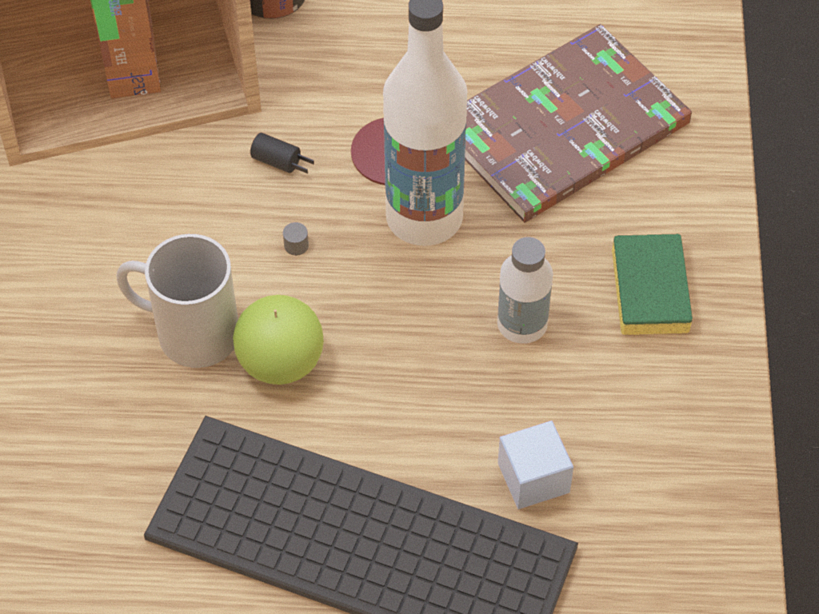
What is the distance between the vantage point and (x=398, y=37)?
1.99 metres

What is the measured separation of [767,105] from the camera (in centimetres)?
310.2

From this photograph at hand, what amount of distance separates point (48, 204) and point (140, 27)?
0.20m

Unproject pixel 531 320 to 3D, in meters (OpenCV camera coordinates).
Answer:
(0.113, 0.013, 1.751)

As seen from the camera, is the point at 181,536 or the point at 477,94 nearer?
the point at 181,536

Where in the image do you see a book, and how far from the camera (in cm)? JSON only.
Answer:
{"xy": [567, 121], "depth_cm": 190.5}

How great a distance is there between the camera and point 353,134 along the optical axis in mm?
1921

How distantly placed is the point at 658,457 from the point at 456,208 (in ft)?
1.02

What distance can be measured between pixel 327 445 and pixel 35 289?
0.33 m

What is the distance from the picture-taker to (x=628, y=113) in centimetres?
191.1

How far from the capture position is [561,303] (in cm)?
180.7

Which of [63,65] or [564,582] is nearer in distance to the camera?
[564,582]

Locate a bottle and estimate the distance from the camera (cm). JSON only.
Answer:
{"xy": [525, 292], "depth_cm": 171.2}

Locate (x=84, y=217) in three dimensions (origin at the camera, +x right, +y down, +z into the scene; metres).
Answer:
(-0.320, -0.089, 1.865)

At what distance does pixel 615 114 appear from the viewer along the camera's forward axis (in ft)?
6.27

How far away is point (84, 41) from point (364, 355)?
0.48 m

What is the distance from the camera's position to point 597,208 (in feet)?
6.13

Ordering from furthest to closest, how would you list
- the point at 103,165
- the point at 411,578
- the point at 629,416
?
the point at 103,165 > the point at 629,416 > the point at 411,578

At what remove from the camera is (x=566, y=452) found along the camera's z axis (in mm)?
1661
